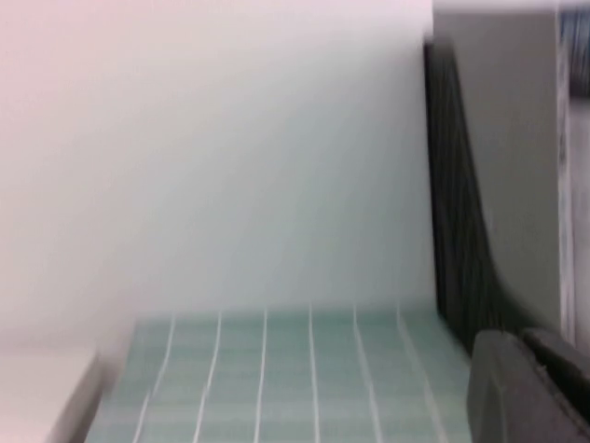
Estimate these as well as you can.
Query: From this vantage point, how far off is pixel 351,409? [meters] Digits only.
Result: 0.470
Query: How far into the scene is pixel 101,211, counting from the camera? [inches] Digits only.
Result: 23.6
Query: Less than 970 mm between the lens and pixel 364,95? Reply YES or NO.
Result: YES
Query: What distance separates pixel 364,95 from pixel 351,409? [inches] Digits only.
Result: 11.8
